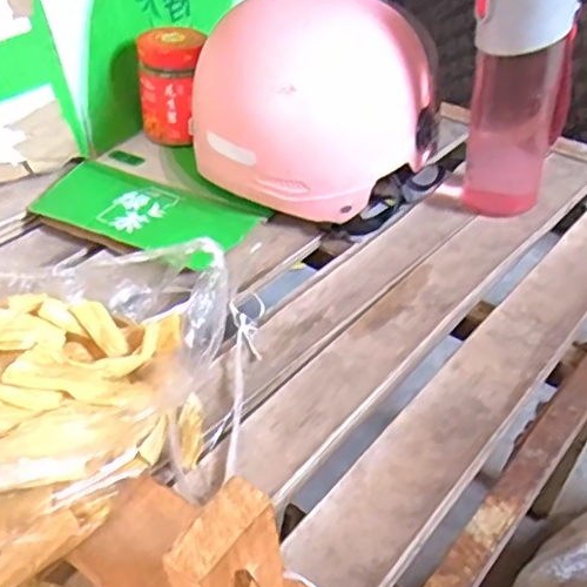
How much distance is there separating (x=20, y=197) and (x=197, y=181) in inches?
6.65

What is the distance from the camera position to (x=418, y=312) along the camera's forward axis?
20.92 inches

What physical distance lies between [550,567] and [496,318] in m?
0.32

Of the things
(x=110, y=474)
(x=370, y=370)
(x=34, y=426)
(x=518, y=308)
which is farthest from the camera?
(x=518, y=308)

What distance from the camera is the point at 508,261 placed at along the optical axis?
0.60 meters

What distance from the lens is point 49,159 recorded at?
658mm

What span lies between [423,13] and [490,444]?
4.639 ft

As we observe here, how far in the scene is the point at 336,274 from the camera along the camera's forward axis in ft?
1.85

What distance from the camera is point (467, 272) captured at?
0.57 metres

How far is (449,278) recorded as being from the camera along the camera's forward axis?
22.13 inches

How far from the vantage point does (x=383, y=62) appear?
22.45 inches

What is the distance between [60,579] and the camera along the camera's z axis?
1.219 feet

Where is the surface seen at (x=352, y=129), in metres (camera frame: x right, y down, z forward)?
(0.050, -0.139, 0.581)

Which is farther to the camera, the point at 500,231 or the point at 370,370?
the point at 500,231

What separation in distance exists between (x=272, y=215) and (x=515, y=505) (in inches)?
12.59

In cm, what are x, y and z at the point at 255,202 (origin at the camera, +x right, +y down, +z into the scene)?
(-3.4, -8.2, 61.3)

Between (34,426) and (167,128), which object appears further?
(167,128)

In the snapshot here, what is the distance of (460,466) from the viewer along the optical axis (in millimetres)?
421

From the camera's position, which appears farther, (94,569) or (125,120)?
(125,120)

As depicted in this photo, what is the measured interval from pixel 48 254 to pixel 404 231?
31.6 centimetres

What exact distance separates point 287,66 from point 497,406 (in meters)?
0.30

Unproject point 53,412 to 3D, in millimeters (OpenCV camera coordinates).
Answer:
(-122, 60, 345)

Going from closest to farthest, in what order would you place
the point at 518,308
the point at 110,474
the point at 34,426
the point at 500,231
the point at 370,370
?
the point at 34,426, the point at 110,474, the point at 370,370, the point at 518,308, the point at 500,231
